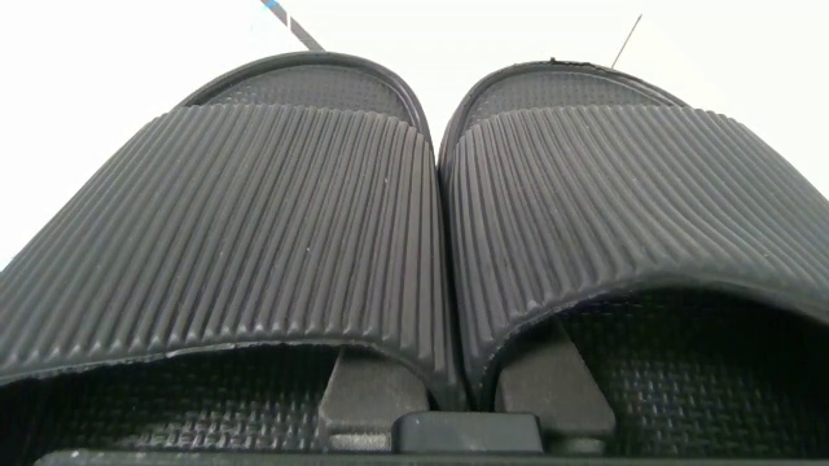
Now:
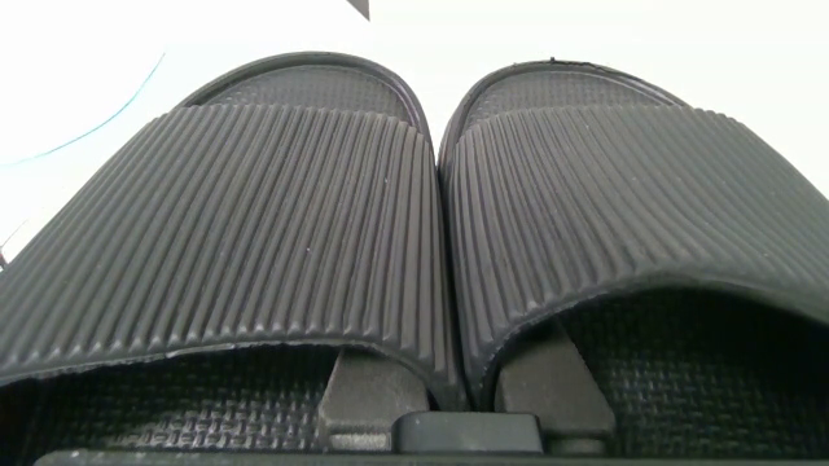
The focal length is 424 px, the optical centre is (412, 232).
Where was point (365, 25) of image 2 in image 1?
hidden
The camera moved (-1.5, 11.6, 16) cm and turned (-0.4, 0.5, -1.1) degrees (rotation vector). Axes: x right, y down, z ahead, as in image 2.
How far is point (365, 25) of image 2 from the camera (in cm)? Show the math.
In image 1: hidden, so can't triangulate
Depth ≈ 30.6 cm
